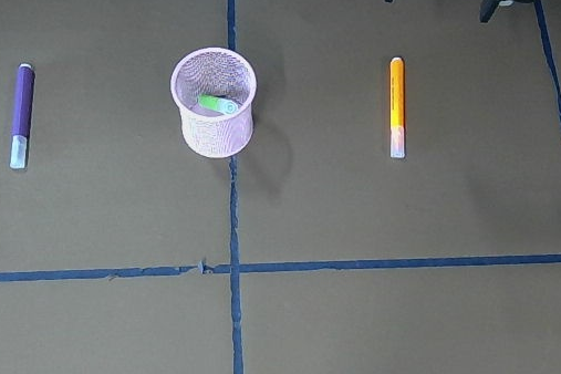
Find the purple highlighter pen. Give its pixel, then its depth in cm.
(23, 108), 89.3 cm
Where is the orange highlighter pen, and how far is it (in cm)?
(396, 70), 93.6 cm
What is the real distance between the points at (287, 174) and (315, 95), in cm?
11.1
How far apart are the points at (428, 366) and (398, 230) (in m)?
0.15
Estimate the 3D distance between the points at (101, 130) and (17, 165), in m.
0.10
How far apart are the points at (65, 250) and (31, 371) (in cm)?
13.1
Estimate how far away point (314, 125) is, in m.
0.91
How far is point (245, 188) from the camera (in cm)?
87.4
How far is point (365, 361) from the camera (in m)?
0.80
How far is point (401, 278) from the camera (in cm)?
84.1
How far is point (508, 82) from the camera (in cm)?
95.2
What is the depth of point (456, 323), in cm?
82.0
